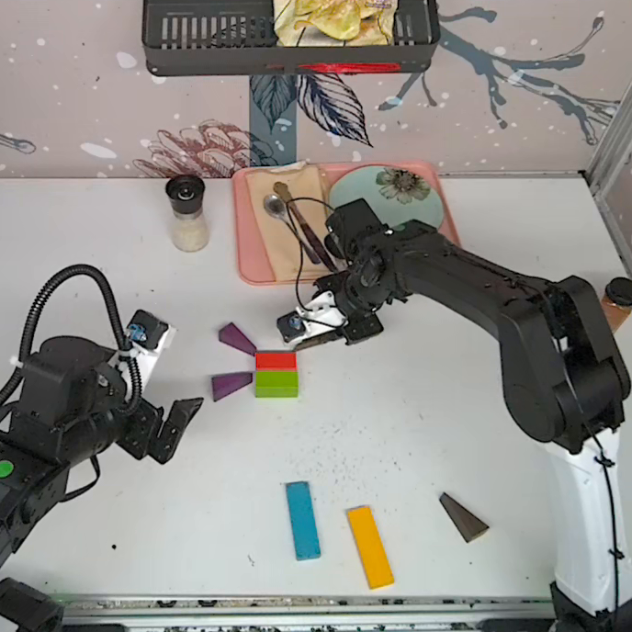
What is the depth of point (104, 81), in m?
1.114
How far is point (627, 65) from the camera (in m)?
1.083
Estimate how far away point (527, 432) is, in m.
0.606
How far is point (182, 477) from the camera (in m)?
0.890
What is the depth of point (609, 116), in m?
1.169
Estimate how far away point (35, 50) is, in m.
1.064
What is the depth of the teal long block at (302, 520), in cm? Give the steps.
Endpoints: (296, 480), (309, 560)
Actual span ≈ 9.6 cm
Span in pixels = sqrt((309 - 296)^2 + (560 - 480)^2) = 81 px
Focal length ≈ 670 px
Distance from the camera = focal length * actual span / span in pixels = 670 * 9.6 / 81 = 79.4 cm
